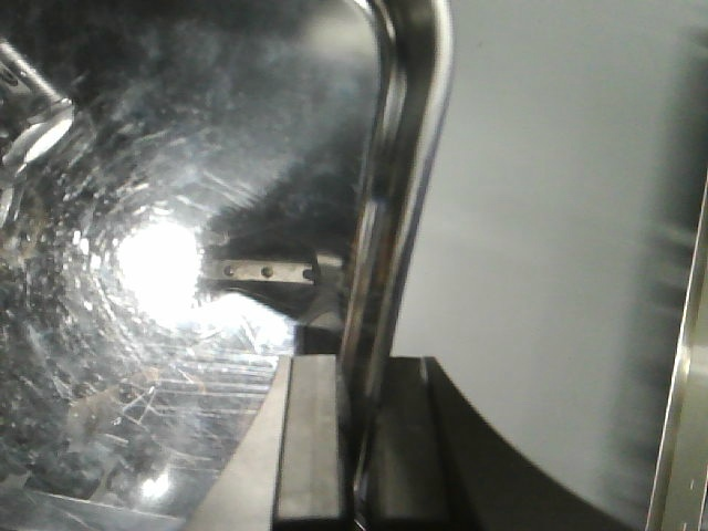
Looking through the camera, the spot at pixel column 18, row 428 is about 0.161 metres away.
The range from the camera to the spot at pixel column 259, row 496 is 0.074 metres.
The spot at pixel column 319, row 483 is at a depth of 0.078 metres.
From the spot at pixel column 29, row 443 to the spot at pixel column 18, row 428 it is 0.006 metres.
Measured from the camera, the spot at pixel column 29, row 443 is 0.164 metres away.
From where the picture was taken, the spot at pixel column 287, row 466 is about 0.080 metres away.
The distance from the spot at pixel column 69, row 207 to the spot at pixel column 287, row 466 is 0.115 metres.
